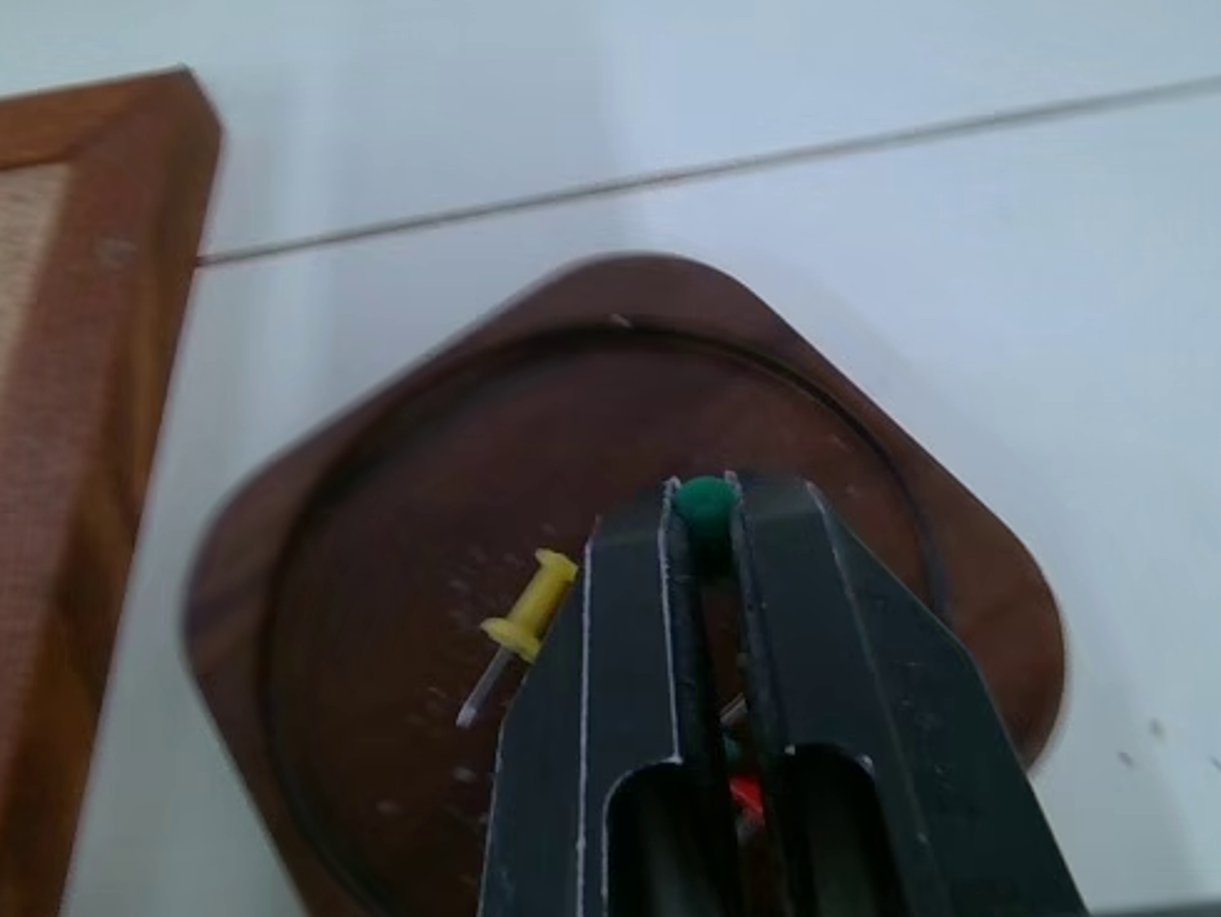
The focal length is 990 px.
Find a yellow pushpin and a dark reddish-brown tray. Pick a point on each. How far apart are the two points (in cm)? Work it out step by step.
Yellow pushpin: pixel (514, 634), depth ≈ 12.6 cm
Dark reddish-brown tray: pixel (355, 566), depth ≈ 13.3 cm
Offset across the image ≈ 2.4 cm
Depth offset = 13.3 - 12.6 = 0.7 cm
Distance = √(offset across the image² + depth offset²) = √(2.4² + 0.7²) = 2.5 cm
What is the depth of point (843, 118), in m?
0.18
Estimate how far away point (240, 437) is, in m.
0.15
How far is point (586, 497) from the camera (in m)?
0.14
